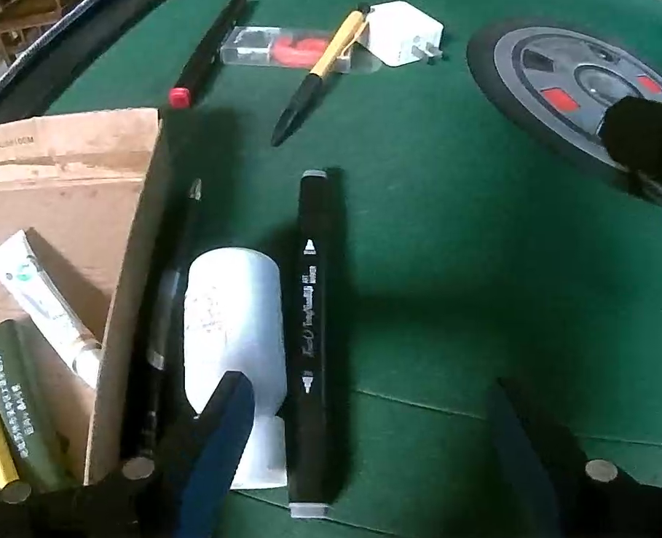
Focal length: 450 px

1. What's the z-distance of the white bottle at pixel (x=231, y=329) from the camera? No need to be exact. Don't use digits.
one hundred thirty-nine millimetres
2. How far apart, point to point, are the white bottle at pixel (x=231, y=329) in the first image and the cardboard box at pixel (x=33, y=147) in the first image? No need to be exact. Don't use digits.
one hundred sixty millimetres
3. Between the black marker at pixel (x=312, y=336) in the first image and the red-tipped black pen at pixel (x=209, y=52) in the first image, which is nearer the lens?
the black marker
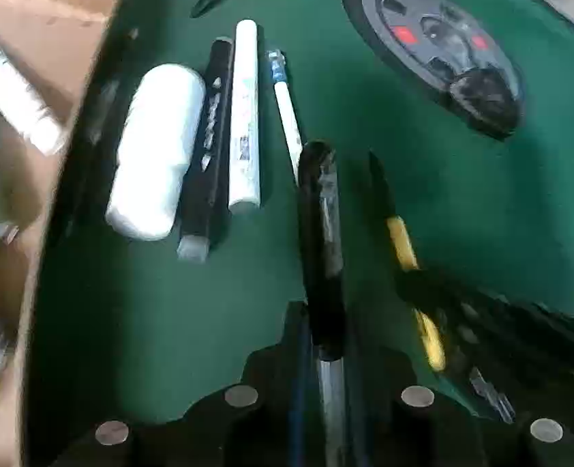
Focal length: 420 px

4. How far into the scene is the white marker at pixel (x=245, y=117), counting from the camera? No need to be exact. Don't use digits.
two hundred eighteen millimetres
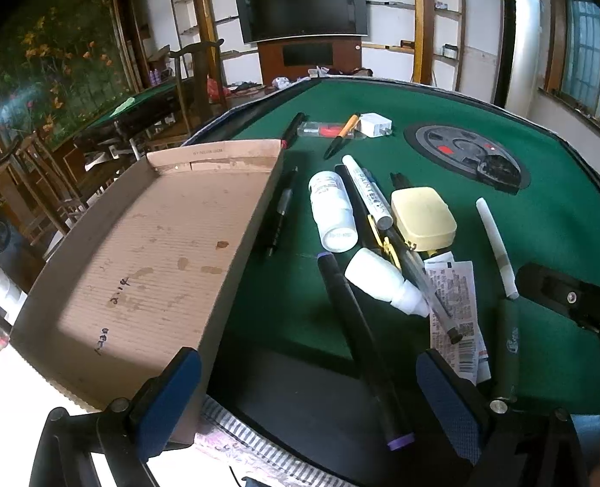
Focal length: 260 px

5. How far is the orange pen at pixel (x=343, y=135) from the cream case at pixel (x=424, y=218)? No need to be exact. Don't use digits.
two hundred twelve millimetres
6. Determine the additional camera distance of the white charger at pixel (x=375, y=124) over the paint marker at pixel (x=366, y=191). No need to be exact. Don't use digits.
one hundred thirty-three millimetres
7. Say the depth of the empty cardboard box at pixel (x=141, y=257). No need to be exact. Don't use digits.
two hundred thirteen millimetres
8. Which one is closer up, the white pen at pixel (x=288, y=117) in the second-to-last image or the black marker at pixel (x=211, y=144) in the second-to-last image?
the black marker
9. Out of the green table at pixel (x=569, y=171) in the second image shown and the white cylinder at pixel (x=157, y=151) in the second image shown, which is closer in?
the white cylinder
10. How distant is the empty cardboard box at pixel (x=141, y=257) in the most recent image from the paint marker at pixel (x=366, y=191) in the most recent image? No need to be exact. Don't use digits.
two hundred eighteen millimetres
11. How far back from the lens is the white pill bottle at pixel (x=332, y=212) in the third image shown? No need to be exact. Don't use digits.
two hundred nine millimetres
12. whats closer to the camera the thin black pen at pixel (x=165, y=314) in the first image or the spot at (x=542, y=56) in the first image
the thin black pen at pixel (x=165, y=314) in the first image
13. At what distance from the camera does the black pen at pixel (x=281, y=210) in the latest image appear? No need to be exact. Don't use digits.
two hundred forty-nine millimetres
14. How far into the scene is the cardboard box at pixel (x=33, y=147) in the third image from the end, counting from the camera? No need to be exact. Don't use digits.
one hundred ninety-two millimetres
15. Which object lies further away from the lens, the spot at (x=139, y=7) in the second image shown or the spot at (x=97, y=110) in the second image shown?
the spot at (x=139, y=7) in the second image shown
